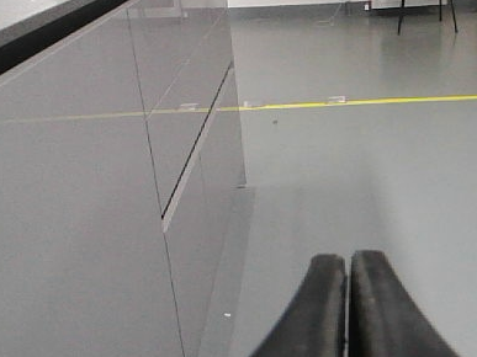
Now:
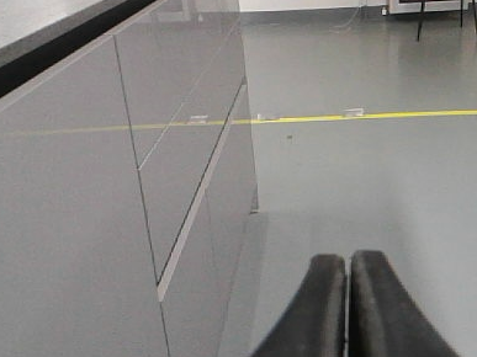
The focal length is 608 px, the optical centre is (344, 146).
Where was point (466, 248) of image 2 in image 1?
[435, 214]
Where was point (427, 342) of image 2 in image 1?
on the gripper
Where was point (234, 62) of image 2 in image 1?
[223, 46]
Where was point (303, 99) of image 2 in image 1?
[288, 88]
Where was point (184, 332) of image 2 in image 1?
[183, 268]
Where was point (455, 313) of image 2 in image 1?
[422, 268]
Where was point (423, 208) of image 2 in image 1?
[397, 182]
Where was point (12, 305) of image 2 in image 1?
[63, 200]
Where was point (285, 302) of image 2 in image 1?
[270, 261]
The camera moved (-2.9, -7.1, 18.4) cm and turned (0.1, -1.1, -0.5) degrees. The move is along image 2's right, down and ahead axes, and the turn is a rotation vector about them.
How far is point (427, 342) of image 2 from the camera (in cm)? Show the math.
Same point in image 1: it moves with the camera, so can't triangulate
Estimated depth ~ 8.6 cm
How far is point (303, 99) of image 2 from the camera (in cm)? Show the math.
Same point in image 1: (288, 88)
Lens distortion: small
Without the rotation = (288, 88) rotated by (-0.1, 1.1, 0.5) degrees = (300, 89)
Parallax in y = 89 - 99 = -10 px
Pixels from centre = 89 - 146 = -57 px
Depth = (focal length * move down - pixels from centre * move ahead) / parallax = (608 * (-7.1) - (-57) * 18.4) / (-10) = (-4316.8 - (-1048.8)) / (-10) = -3268 / (-10) = 326.8 cm
